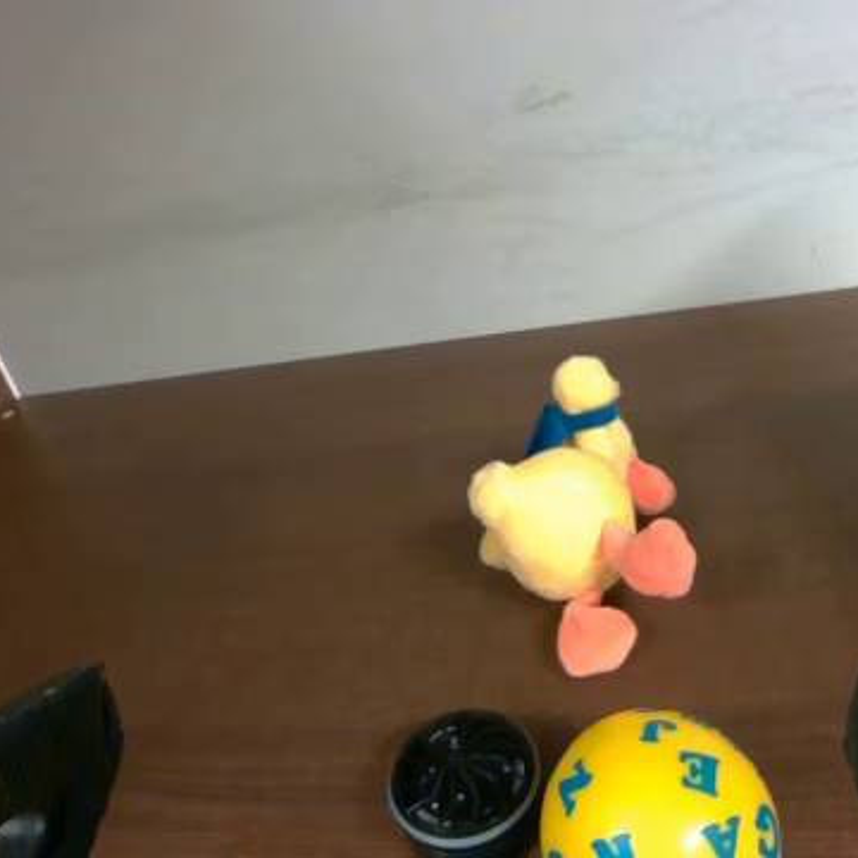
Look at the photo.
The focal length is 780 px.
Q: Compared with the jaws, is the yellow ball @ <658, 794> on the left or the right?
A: My answer: right.
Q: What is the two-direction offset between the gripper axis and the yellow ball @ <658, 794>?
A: It's 4.7 cm to the right and 10.7 cm down in the gripper's frame.
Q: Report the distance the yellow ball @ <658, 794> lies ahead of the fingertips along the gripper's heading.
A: I'd say 7.3 cm.
